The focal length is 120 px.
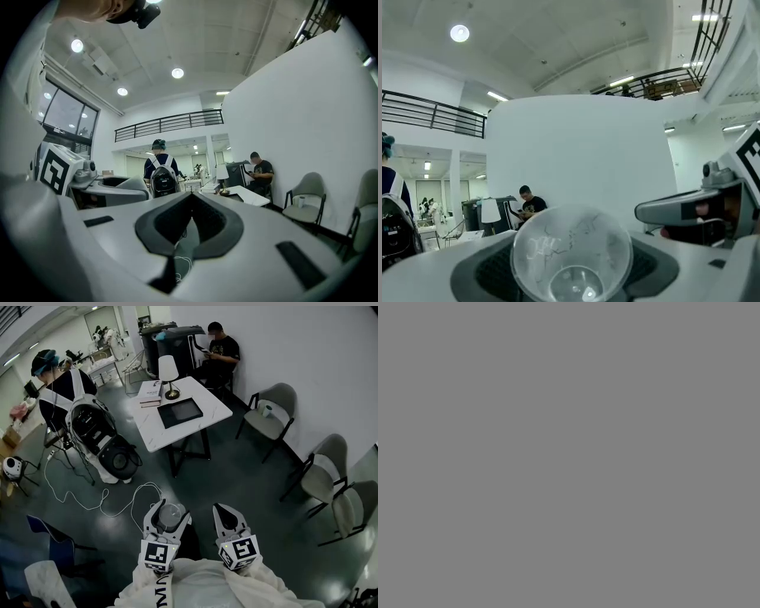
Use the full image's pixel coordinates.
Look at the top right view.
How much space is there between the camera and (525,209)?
180.8cm

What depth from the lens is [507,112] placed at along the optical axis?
115.75 inches

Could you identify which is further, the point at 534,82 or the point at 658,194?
the point at 534,82

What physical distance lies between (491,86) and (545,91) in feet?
9.969

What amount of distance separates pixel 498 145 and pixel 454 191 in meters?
1.584

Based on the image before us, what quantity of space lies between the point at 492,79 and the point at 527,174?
419.5cm

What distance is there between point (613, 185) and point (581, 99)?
138.6 centimetres

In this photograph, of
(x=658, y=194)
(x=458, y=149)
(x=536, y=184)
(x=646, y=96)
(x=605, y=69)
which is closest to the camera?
(x=658, y=194)

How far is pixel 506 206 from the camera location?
178.5 cm

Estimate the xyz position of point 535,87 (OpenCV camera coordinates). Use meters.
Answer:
(-1.813, -3.329, 6.155)

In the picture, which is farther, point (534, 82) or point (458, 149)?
point (534, 82)

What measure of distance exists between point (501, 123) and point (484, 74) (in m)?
2.558

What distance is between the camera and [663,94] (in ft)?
10.596

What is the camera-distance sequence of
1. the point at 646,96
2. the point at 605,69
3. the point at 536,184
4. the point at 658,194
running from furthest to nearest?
1. the point at 605,69
2. the point at 646,96
3. the point at 536,184
4. the point at 658,194

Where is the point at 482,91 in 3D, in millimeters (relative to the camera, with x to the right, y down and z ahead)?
(-3901, -2808, 4713)

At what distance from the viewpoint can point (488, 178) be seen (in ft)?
9.658

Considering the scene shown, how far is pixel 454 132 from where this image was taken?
2566mm

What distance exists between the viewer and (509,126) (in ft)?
9.180

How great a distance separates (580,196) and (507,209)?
123.5cm

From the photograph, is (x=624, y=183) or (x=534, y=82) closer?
(x=624, y=183)

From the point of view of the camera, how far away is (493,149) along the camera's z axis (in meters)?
3.008

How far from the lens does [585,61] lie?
4.864m

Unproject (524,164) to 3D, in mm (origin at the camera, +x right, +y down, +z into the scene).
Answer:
(-899, 244, 2311)
